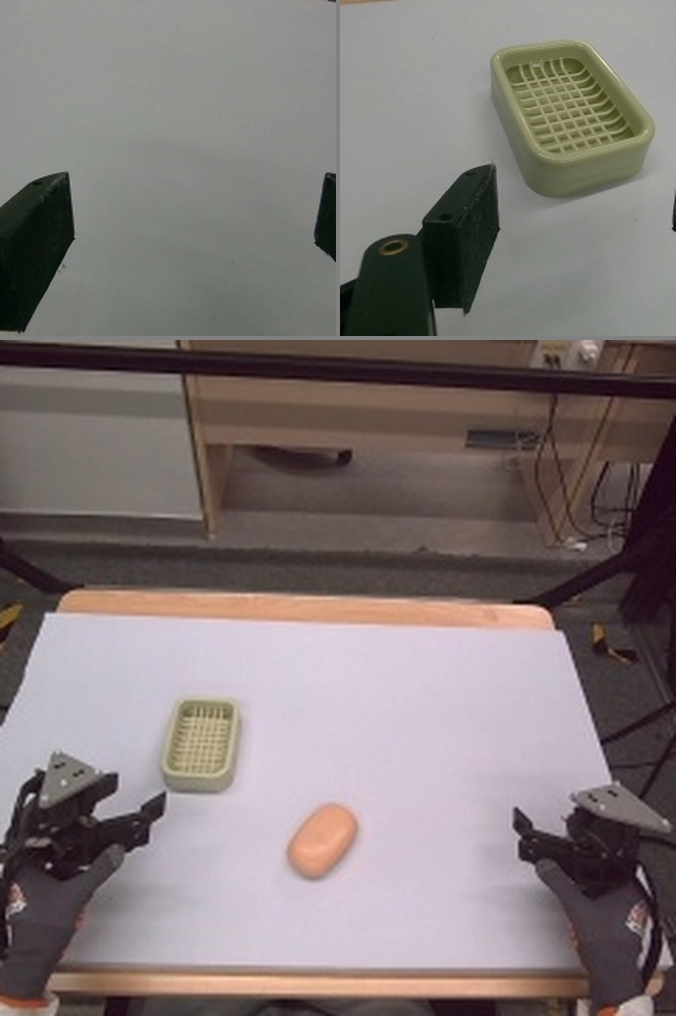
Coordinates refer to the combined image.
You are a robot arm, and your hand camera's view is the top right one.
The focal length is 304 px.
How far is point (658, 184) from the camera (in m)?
0.202
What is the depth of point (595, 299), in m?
0.153
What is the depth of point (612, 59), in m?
0.292
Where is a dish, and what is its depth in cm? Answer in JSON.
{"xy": [570, 123], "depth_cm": 21.1}
